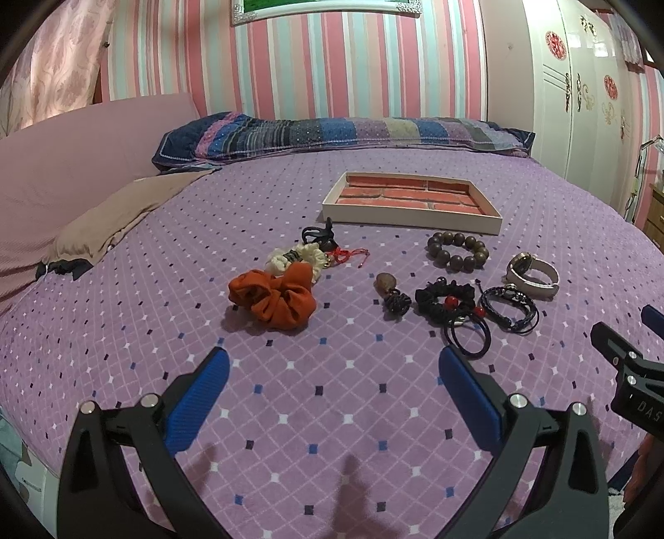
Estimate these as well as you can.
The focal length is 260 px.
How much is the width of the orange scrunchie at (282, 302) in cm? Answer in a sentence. The orange scrunchie at (282, 302) is approximately 5.7 centimetres in width.
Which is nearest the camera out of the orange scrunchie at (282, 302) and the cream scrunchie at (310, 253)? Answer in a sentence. Between the orange scrunchie at (282, 302) and the cream scrunchie at (310, 253), the lens is nearest to the orange scrunchie.
